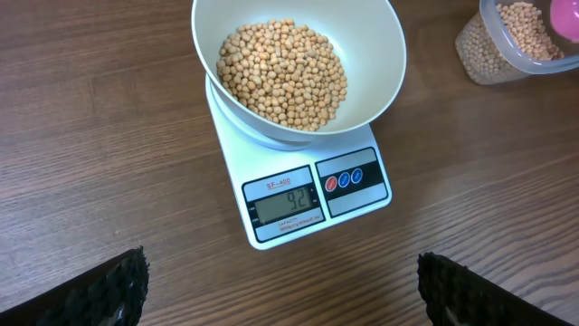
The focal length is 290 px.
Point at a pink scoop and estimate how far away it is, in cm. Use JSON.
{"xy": [564, 23], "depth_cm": 31.6}
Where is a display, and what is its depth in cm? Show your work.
Location: (288, 203)
Edge pixels: (258, 213), (309, 196)
Size in the image = √((309 − 258)² + (213 − 196)²) = 54 px
True size ≈ 4.9 cm
Depth = focal length × true size ÷ size in the image = 290 × 4.9 ÷ 54 = 26.3 cm
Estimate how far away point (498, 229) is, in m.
0.335
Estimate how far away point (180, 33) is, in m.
0.307
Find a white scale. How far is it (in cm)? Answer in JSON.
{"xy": [308, 186], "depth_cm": 27.7}
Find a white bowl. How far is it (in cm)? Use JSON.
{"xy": [358, 23], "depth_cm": 27.2}
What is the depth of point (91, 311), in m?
0.071
